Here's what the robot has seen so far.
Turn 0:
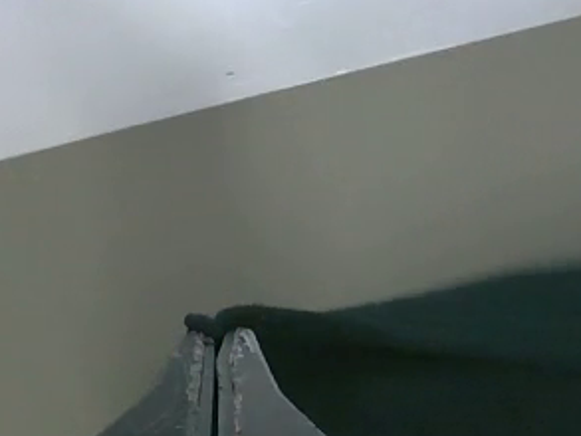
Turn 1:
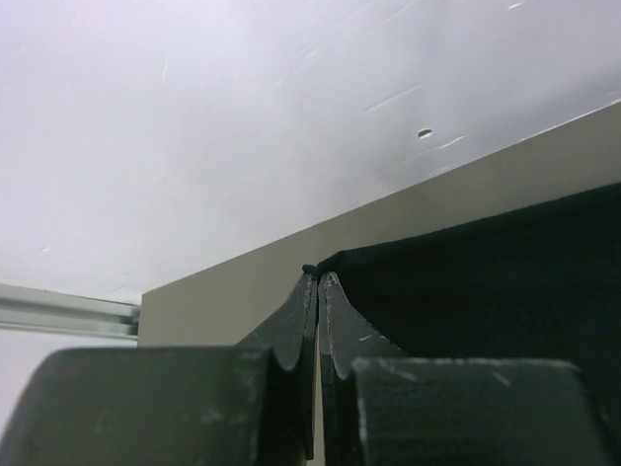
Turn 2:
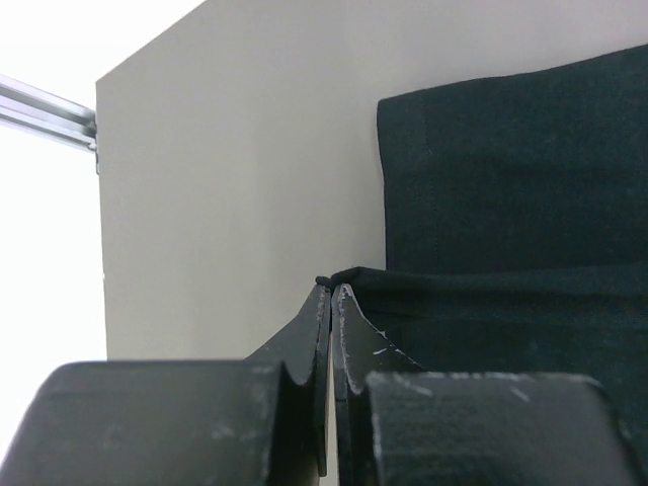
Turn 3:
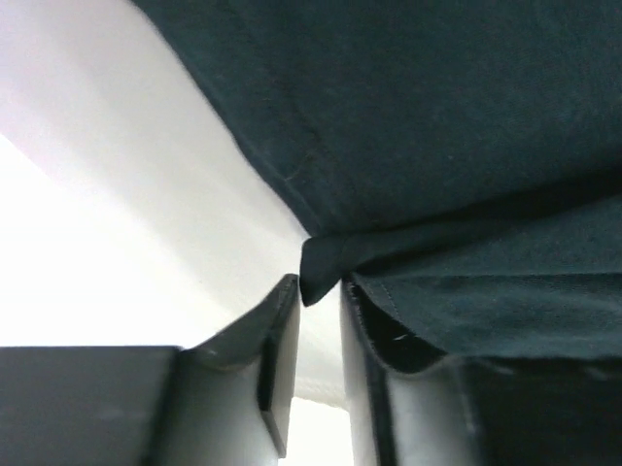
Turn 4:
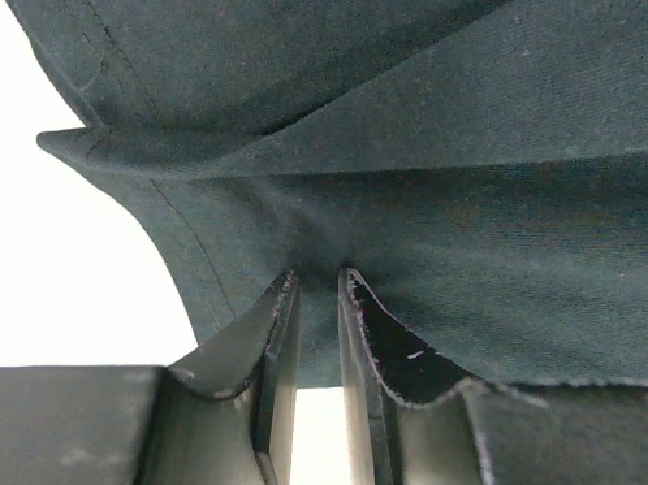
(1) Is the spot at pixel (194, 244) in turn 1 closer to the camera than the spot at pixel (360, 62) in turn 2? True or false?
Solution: False
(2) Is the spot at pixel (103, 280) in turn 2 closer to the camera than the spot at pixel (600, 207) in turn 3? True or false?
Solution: False
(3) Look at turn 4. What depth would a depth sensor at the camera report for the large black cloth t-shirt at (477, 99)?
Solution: 9.2 centimetres
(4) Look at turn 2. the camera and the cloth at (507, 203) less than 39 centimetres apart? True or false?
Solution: True
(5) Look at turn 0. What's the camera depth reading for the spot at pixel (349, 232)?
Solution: 60.1 centimetres
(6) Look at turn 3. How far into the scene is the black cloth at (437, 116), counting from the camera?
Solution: 9.7 centimetres
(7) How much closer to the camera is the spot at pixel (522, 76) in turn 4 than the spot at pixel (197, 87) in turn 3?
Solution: 4.5 centimetres
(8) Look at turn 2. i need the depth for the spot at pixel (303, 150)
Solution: 22.2 centimetres
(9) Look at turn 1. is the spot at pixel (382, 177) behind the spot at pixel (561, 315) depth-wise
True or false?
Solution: True
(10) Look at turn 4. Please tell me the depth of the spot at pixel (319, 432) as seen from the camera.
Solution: 20.7 centimetres
